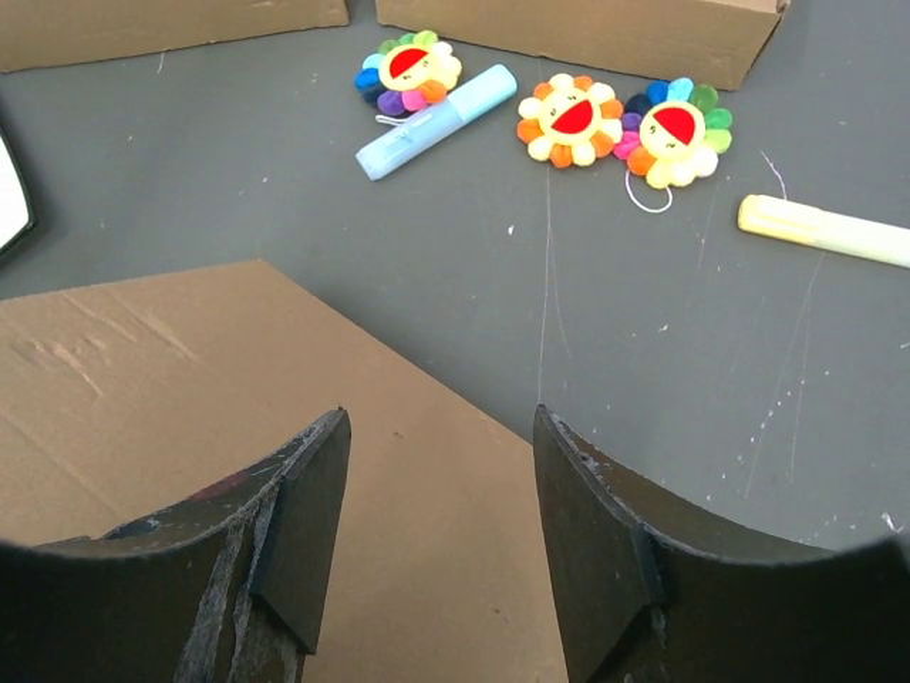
Q1. Is the gripper's right side, from the camera's view, the side facing the pale tube?
A1. Yes.

Q2. If detections are sorted by top-left-origin y in ascending order, which comes first, the flower toy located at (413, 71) or the pale tube?
A2. The flower toy.

Q3. Scanning sideways across the image, starting from which edge, left or right, would the box located at (43, 32) turn up later?
A3. Right.

Q4. To move the box located at (43, 32) farther from the frame's centre, would a left or right pan of the camera help?
A4. Right.

Q5. If the cardboard located at (708, 41) were pushed to the left in the image, would it end up nearer the photo's centre?
A5. Yes.

